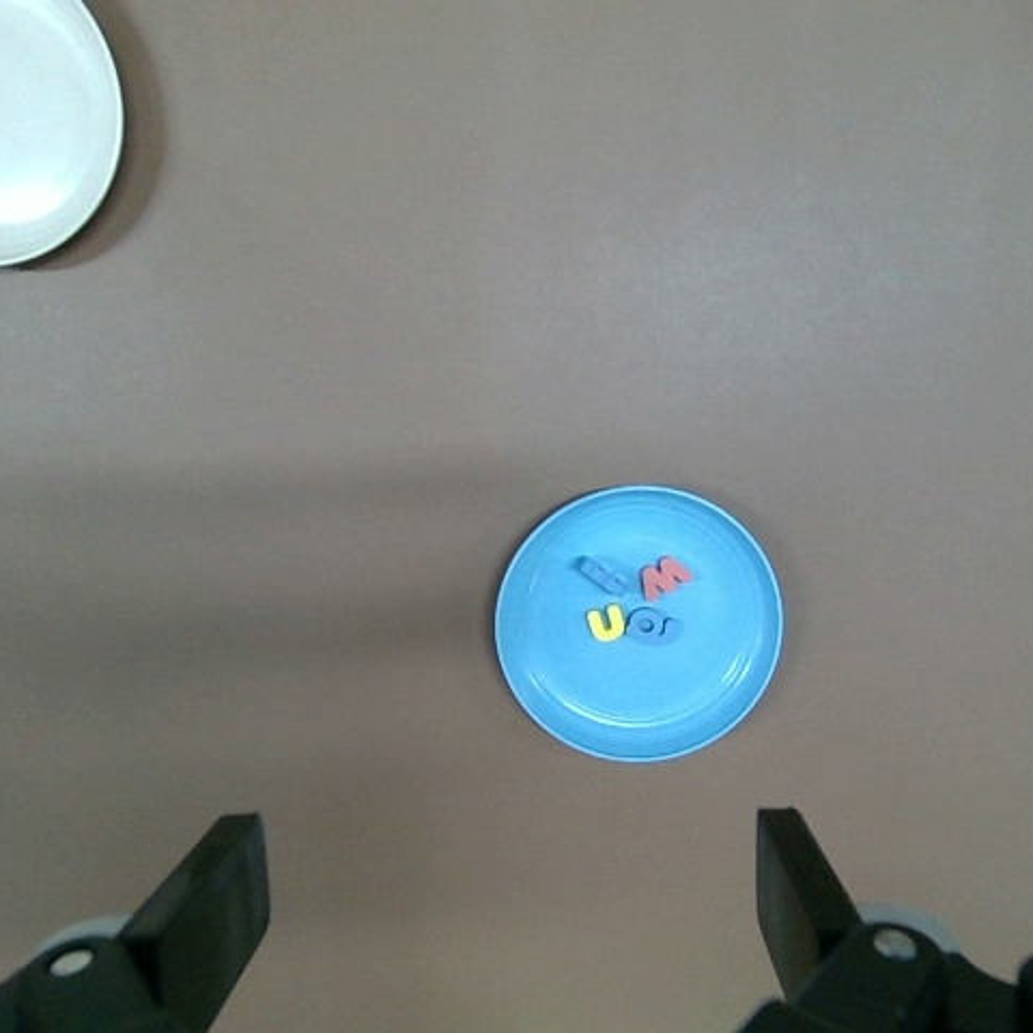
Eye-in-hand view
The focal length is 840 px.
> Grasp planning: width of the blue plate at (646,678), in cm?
Looks like 20 cm.
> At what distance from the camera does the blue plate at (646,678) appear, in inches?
24 in.
